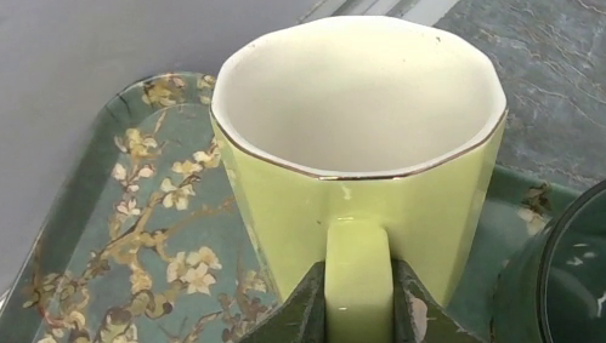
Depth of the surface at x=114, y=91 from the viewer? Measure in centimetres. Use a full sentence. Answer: The distance from the camera to the surface at x=114, y=91 is 27.9 cm.
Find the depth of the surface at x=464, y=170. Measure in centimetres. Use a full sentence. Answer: Looking through the camera, the surface at x=464, y=170 is about 14.1 cm away.
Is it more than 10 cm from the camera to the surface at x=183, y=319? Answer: yes
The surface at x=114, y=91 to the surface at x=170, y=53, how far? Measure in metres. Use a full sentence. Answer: The vector from the surface at x=114, y=91 to the surface at x=170, y=53 has a length of 0.034 m.
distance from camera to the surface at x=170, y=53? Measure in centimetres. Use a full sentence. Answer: The surface at x=170, y=53 sits 28.6 cm from the camera.
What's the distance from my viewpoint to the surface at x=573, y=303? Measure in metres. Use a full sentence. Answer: The distance between the lens and the surface at x=573, y=303 is 0.225 m.
